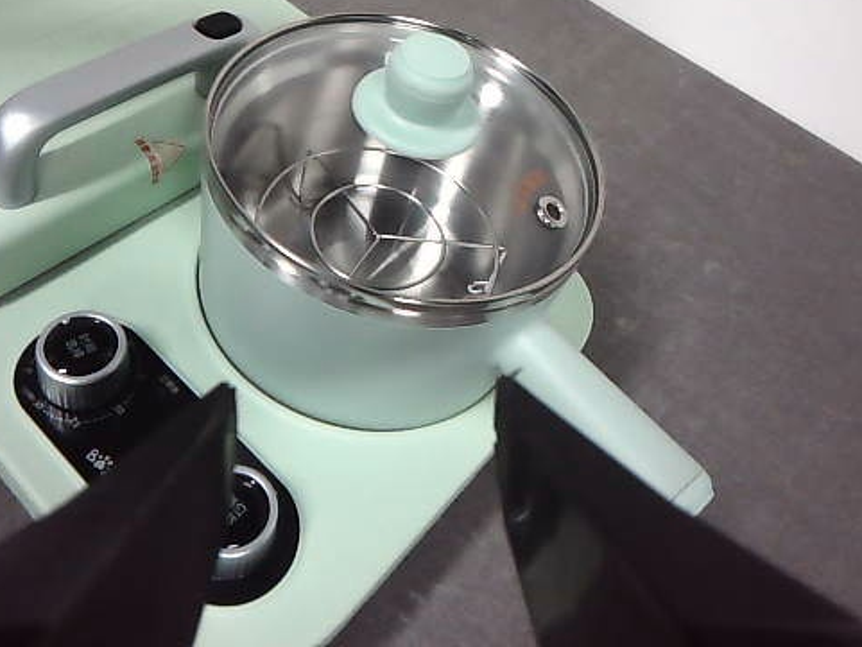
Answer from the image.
How far are the fingers' ends from the steel handle at pixel <17, 131>, in centimetres? Tell me briefly. -> About 23.8 cm.
